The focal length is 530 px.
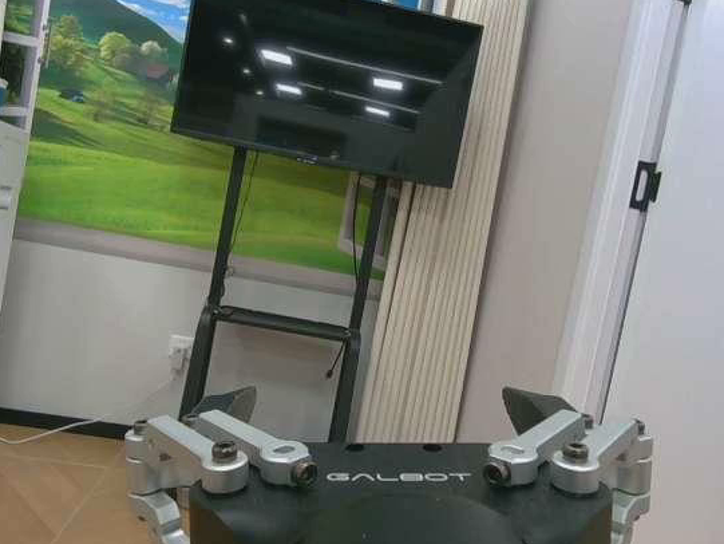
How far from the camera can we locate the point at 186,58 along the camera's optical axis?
167.1 cm

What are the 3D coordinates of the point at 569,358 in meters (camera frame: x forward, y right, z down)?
(1.378, 0.545, 0.228)

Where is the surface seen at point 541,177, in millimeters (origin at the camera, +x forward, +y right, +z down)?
(1729, 589, -309)

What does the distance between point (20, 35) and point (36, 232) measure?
688 millimetres

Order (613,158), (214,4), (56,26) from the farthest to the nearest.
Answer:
(56,26)
(214,4)
(613,158)

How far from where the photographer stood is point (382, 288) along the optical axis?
2062 millimetres

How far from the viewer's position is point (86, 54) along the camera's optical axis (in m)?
1.85

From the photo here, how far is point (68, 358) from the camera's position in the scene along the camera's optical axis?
1.93 meters

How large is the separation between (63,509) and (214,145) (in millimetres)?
1280

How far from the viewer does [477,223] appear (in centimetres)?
195.4

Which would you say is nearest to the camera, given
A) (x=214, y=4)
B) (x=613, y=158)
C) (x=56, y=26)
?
(x=613, y=158)

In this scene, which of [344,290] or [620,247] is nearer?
[620,247]

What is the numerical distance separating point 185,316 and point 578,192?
1431 millimetres

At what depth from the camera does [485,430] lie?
180.4cm

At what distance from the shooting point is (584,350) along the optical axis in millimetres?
1374

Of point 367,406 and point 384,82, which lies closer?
point 384,82

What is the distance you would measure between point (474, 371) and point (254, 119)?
119.3 cm

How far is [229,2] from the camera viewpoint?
5.519 feet

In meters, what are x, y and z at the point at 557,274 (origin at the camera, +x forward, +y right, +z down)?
(1.534, 0.570, 0.007)

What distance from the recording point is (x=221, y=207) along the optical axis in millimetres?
1962

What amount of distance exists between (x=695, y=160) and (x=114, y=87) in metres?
1.86

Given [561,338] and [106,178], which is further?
[106,178]

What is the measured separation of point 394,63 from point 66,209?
128.0cm
